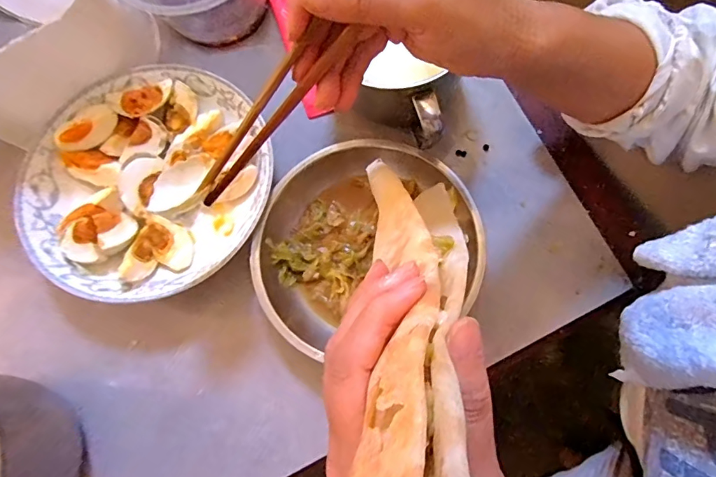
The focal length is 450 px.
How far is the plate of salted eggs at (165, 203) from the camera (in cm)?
40.2
